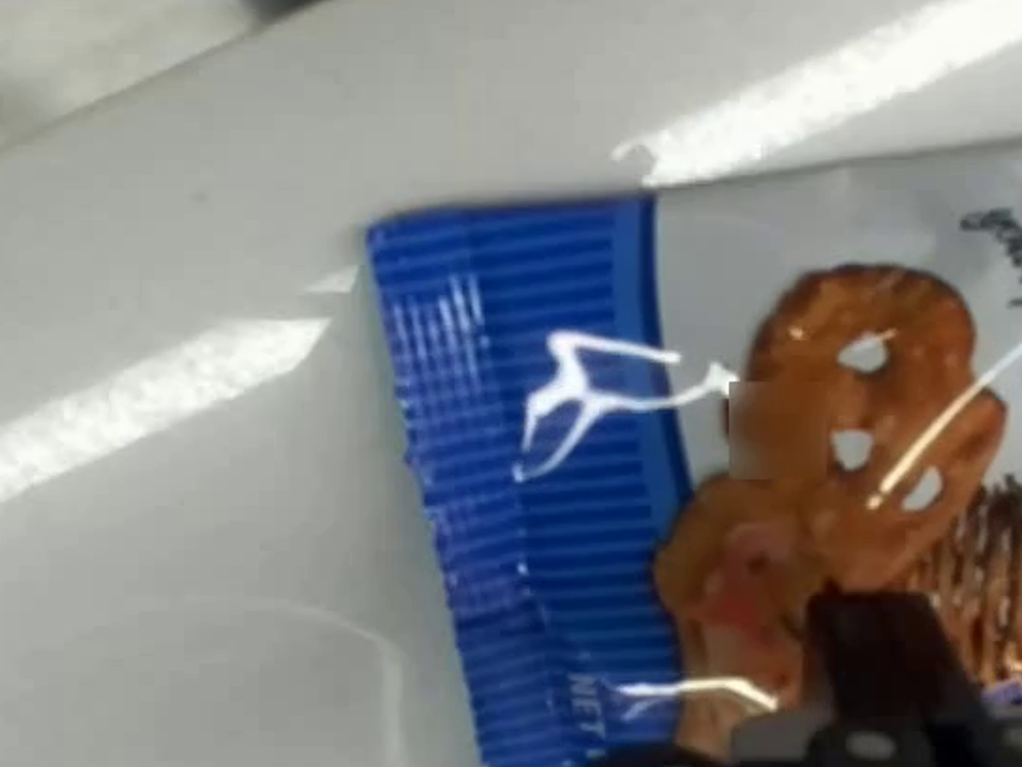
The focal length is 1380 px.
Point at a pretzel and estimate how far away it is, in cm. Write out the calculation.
Location: (910, 401)
Endpoints: (787, 294), (958, 518)
Size in the image = √((958 - 787)² + (518 - 294)²) = 282 px
Real size ≈ 3.9 cm
Distance = focal length × real size / size in the image = 1380 × 3.9 / 282 = 19.1 cm
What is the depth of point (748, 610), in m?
0.19
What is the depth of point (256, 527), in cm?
19.8
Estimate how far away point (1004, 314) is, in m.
0.18
